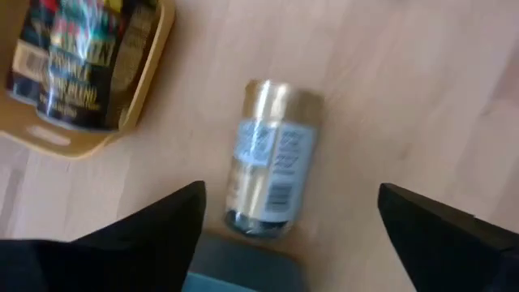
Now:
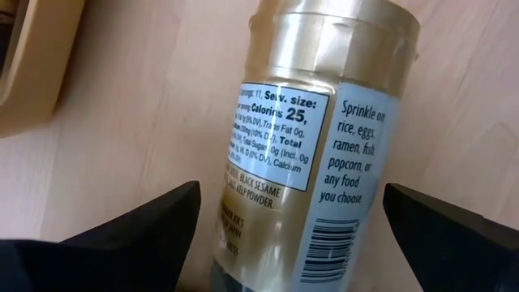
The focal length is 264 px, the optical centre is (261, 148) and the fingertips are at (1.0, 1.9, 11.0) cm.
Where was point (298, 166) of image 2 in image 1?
[263, 158]
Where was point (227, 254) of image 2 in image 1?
[232, 200]
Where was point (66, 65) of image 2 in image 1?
[146, 100]
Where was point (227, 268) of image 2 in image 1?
[232, 207]
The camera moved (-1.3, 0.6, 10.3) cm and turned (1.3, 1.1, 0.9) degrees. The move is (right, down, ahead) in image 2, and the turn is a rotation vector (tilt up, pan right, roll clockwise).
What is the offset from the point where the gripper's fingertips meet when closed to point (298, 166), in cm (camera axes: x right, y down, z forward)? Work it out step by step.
Match in image 1: (263, 158)
Lens distortion: small
Corrected for the turn = (263, 158) rotated by (-1.3, -1.1, -0.9) degrees = (258, 164)
Parallax in x = 258 − 298 = -40 px
Pixels from centre = 258 − 261 = -3 px
Depth = (focal length × move right − pixels from centre × move ahead) ÷ parallax = (264 × (-1.3) − (-3) × 10.3) ÷ (-40) = (-343.2 − (-30.9)) ÷ (-40) = -312.3 ÷ (-40) = 7.8 cm
Right of the camera = (x − centre x) × depth ÷ focal length = (298 − 261) × 7.8 ÷ 264 = 1.1 cm
Down from the camera = (y − centre y) × depth ÷ focal length = (166 − 148) × 7.8 ÷ 264 = 0.5 cm
From the fingertips = (right, down, depth) − fingertips = (1.1, 0.5, 7.8) − (1.0, 1.9, 11.0) = (0.1, -1.4, -3.2) cm
Between the fingers? no
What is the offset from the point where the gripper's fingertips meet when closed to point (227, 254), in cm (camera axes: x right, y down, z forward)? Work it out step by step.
Match in image 1: (232, 200)
Lens distortion: small
Corrected for the turn = (232, 200) rotated by (-1.3, -1.1, -0.9) degrees = (228, 207)
Parallax in y = 207 − 254 = -47 px
Pixels from centre = 207 − 148 = 59 px
Depth = (focal length × move down − pixels from centre × move ahead) ÷ parallax = (264 × 0.6 − 59 × 10.3) ÷ (-47) = (158.4 − 607.7) ÷ (-47) = -449.3 ÷ (-47) = 9.6 cm
Right of the camera = (x − centre x) × depth ÷ focal length = (227 − 261) × 9.6 ÷ 264 = -1.2 cm
Down from the camera = (y − centre y) × depth ÷ focal length = (254 − 148) × 9.6 ÷ 264 = 3.9 cm
From the fingertips = (right, down, depth) − fingertips = (-1.2, 3.9, 9.6) − (1.0, 1.9, 11.0) = (-2.2, 2.0, -1.4) cm
Between the fingers? maybe
